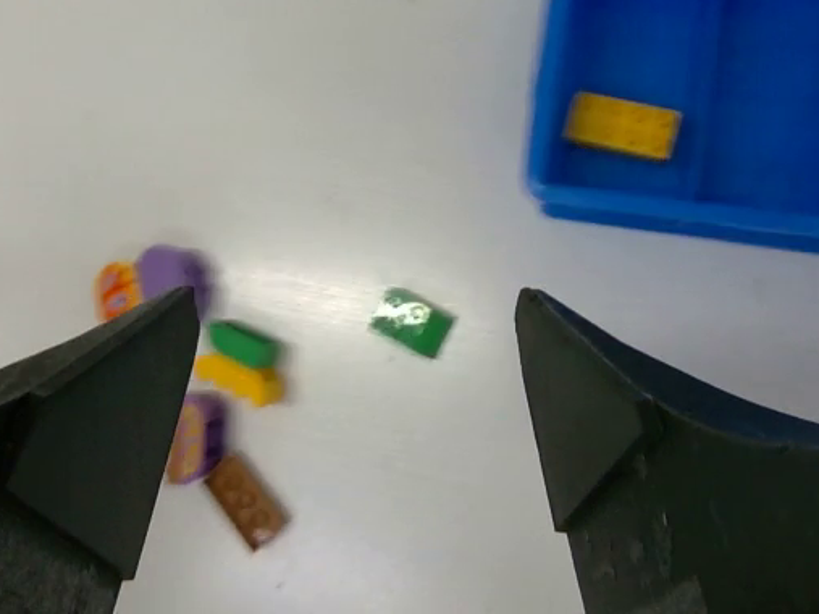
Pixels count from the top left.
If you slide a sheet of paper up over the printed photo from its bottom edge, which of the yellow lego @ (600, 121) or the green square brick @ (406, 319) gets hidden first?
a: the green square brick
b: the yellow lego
a
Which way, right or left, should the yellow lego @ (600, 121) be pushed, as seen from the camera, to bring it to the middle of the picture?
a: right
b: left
b
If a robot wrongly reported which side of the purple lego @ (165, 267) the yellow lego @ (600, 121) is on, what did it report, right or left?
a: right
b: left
b
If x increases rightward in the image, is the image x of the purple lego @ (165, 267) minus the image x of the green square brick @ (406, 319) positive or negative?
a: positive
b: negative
b
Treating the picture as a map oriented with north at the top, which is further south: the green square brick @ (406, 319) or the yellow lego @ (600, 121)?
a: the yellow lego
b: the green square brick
b
